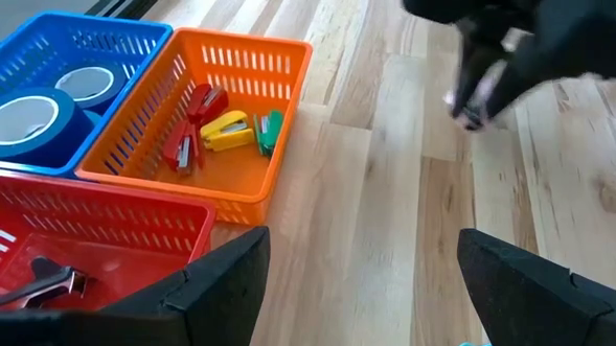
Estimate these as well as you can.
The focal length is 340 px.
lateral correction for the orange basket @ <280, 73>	Left
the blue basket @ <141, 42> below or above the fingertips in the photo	Above
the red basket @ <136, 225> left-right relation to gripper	Left
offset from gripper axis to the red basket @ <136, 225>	13.2 centimeters left, then 3.3 centimeters down
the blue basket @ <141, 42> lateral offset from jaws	17.3 centimeters left
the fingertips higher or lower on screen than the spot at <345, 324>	Higher
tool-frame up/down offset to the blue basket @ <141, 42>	7.7 centimeters up
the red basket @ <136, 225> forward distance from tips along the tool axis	8.7 centimeters
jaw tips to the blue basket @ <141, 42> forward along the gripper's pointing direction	20.7 centimeters
